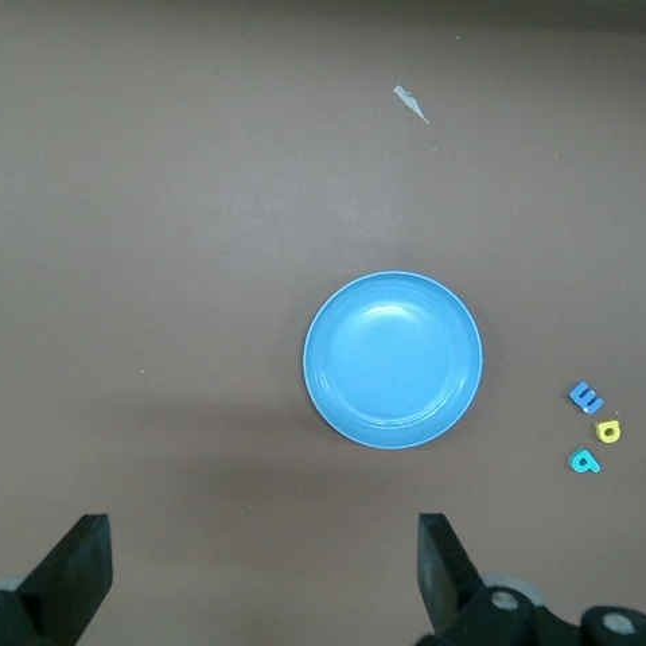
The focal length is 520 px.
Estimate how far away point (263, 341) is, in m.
0.598
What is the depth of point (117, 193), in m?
0.588
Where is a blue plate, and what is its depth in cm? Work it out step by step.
Pixel: (392, 349)
Endpoints: (304, 360), (481, 360)
Apparent span = 481 - 304 = 177 px
Real span ≈ 19.5 cm
Depth = focal length × real span / apparent span = 520 × 19.5 / 177 = 57.3 cm
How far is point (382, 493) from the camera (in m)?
0.608
